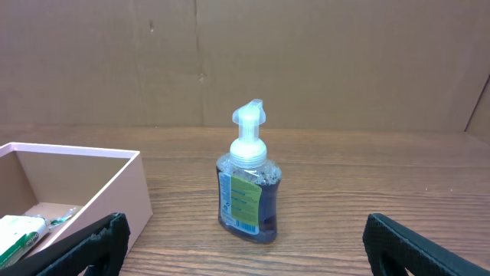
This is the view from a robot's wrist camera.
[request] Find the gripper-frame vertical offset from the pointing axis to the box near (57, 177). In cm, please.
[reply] Down: 12.4 centimetres
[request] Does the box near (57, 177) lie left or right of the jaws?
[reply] Left
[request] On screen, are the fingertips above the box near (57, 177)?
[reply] No
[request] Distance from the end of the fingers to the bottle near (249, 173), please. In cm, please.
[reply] 18.1 centimetres
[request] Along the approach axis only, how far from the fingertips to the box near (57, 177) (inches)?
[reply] 8.6 inches
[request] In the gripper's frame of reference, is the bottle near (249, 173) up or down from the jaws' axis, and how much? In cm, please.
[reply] Down: 8.0 centimetres
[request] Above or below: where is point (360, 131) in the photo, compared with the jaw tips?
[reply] Above
